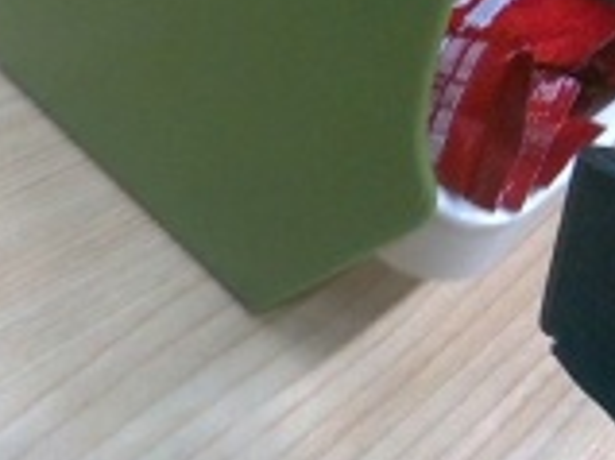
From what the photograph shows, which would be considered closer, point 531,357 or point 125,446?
point 125,446

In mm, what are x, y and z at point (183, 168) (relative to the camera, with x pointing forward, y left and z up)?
(197, 29, 14)

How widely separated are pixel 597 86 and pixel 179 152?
87mm

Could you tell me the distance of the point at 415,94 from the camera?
13.8cm

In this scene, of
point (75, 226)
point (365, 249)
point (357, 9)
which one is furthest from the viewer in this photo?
point (75, 226)

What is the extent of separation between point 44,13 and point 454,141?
0.116m

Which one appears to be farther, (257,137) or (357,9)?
(257,137)

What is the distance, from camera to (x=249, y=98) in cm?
16.7

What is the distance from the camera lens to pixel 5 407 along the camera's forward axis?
0.181 meters

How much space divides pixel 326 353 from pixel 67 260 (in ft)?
0.220

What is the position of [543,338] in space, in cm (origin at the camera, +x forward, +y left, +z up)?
(22.4, -5.5, -2.5)

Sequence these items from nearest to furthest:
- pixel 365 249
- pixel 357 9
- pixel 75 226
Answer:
1. pixel 357 9
2. pixel 365 249
3. pixel 75 226

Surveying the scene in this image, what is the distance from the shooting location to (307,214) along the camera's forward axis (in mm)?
173

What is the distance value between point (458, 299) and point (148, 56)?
99 mm

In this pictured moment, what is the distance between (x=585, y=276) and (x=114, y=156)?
0.147 metres

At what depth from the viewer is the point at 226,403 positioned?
0.635 feet

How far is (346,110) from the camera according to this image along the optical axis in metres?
0.150

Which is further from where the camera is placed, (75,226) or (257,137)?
(75,226)

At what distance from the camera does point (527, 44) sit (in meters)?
0.148

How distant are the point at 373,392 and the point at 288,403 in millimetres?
20

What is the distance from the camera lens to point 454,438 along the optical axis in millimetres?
201

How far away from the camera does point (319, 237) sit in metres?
0.174

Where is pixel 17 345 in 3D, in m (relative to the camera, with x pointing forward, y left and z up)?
(0.190, 0.067, -0.028)
